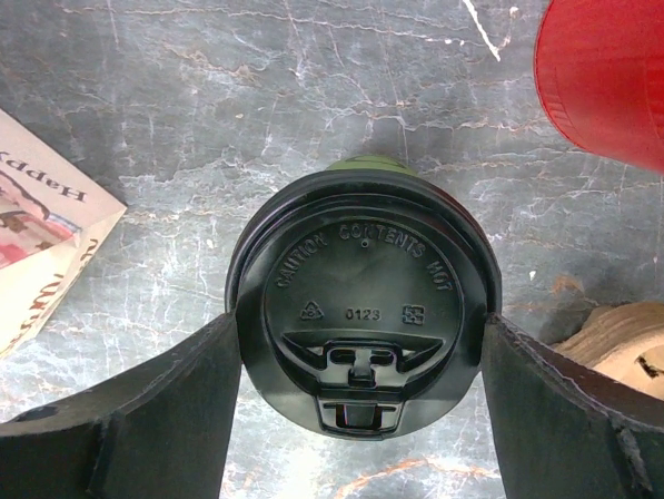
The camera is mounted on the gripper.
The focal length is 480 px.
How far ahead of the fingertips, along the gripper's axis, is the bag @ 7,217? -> 6.0 cm
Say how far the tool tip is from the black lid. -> 1.5 cm
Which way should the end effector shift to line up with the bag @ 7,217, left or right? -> left
